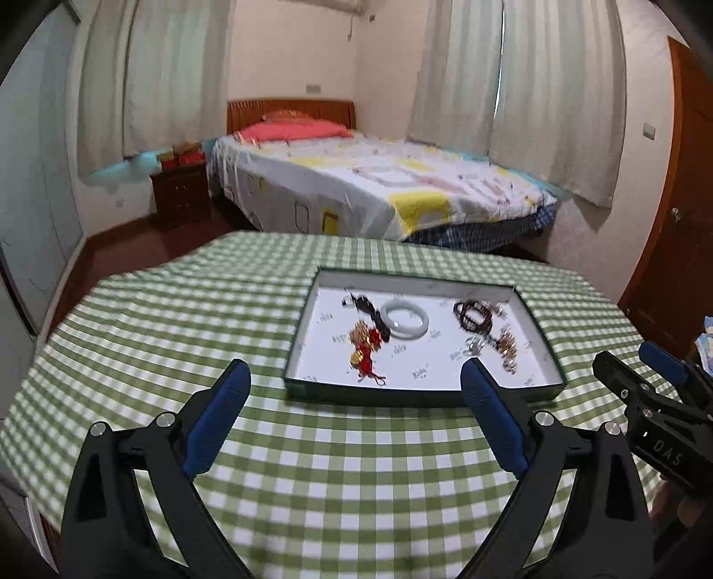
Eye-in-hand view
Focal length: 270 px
table pixel: <178, 312>
the nightstand camera depth: 167.9 cm.
range the point at <399, 107> to the bed at <379, 192>: 204.0 cm.
